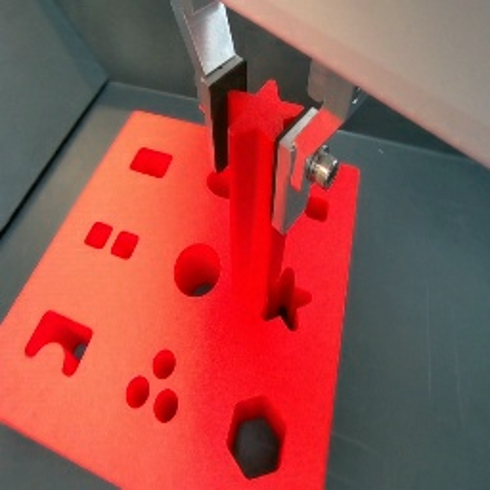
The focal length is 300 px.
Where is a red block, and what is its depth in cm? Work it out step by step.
Position in the image: (129, 353)
Edges: (24, 287), (342, 324)
Size in the image = sqrt((342 - 24)**2 + (324 - 287)**2) = 320 px
Actual size ~ 23.1 cm
Distance from the camera = focal length * actual size / size in the image = 300 * 23.1 / 320 = 21.7 cm
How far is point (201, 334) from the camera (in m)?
0.202
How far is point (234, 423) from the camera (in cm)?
19.3
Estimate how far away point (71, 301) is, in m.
0.215
